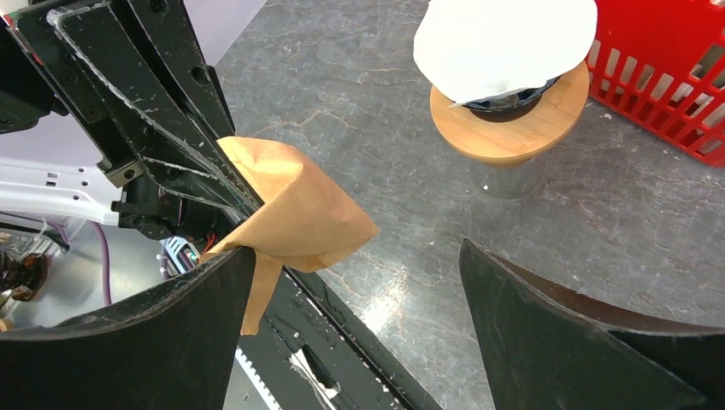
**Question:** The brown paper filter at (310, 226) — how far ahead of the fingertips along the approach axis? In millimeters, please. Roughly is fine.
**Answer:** 9 mm

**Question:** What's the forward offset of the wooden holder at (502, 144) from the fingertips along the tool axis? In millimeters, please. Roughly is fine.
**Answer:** 133 mm

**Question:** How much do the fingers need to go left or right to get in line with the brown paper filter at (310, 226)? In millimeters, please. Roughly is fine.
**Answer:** Left by 19 mm

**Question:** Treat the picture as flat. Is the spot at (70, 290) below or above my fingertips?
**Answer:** Below

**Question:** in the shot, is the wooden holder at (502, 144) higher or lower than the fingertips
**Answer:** Higher

